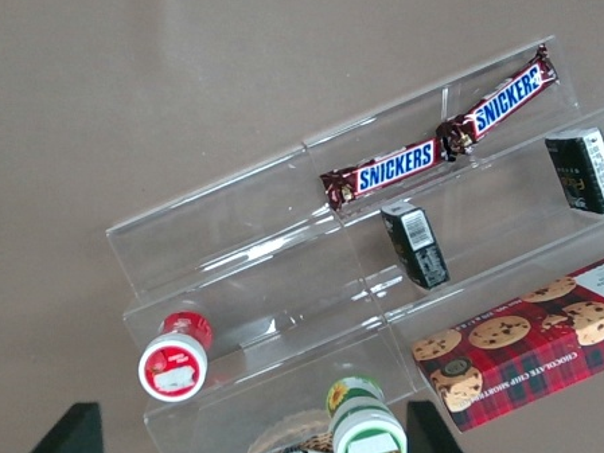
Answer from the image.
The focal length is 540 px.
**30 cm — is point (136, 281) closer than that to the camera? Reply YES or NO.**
NO

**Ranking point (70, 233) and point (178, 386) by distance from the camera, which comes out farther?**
point (70, 233)

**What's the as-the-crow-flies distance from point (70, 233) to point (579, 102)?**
56.3 cm

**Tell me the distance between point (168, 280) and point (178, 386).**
19.4 cm

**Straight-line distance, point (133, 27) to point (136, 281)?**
26.5 cm

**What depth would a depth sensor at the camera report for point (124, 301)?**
57.7 cm

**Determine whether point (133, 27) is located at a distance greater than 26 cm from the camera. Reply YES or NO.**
YES

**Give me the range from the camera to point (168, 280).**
57.5 cm

